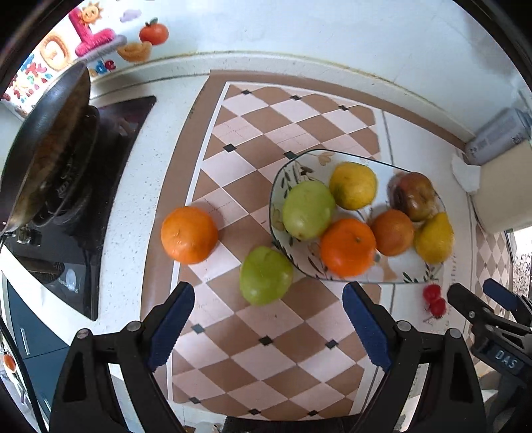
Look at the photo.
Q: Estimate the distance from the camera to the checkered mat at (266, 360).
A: 21.1 cm
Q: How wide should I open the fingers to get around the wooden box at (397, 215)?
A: I don't see the wooden box anywhere in the frame.
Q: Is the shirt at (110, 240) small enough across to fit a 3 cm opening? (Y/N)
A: I can't spot any shirt.
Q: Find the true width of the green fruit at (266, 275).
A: 5.2 cm
